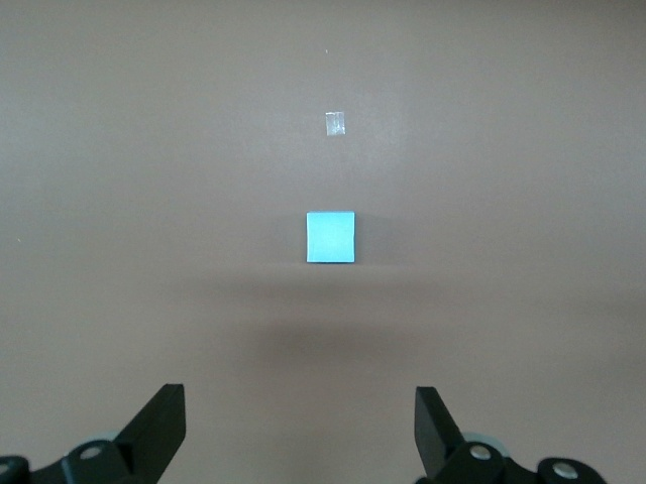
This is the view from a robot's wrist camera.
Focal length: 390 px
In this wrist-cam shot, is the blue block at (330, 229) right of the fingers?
yes
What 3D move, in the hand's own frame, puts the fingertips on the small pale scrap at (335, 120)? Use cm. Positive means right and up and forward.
[2.2, 19.9, 37.8]
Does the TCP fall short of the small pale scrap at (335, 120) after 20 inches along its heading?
no
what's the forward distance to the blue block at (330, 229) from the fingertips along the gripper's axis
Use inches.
13.4
